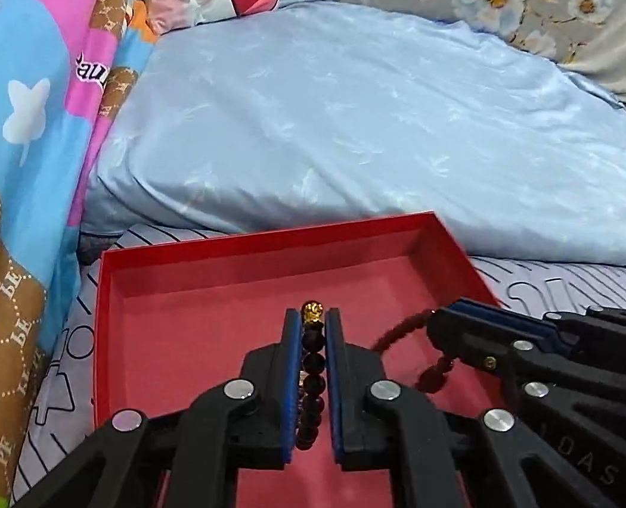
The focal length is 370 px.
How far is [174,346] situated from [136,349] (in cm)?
2.6

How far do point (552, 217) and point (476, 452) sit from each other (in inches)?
13.55

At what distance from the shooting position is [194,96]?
0.367 meters

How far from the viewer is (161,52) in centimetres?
45.9

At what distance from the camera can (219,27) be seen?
1.894 ft

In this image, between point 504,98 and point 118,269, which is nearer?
point 118,269

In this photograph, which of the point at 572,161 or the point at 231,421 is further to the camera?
the point at 572,161

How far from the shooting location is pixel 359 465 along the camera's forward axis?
6.8 cm

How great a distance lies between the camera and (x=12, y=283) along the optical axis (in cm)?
17.5

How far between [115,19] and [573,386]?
19.07 inches

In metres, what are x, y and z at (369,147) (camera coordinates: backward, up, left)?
(-0.344, 0.103, -0.055)

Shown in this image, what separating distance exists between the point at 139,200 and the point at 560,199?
433mm

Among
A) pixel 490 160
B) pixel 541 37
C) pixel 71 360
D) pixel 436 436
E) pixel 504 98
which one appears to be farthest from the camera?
pixel 541 37

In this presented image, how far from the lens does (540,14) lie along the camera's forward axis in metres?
0.736

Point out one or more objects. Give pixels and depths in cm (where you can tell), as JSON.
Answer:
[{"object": "red box", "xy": [253, 240], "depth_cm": 23.3}, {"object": "pale blue duvet", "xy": [372, 121], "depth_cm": 38.1}, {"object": "dark bead bracelet", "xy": [313, 373]}]

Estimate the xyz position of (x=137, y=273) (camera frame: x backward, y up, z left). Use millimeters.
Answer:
(-220, -14, 114)

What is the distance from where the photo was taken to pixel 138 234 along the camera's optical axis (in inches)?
11.23

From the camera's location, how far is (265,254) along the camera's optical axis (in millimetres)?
245
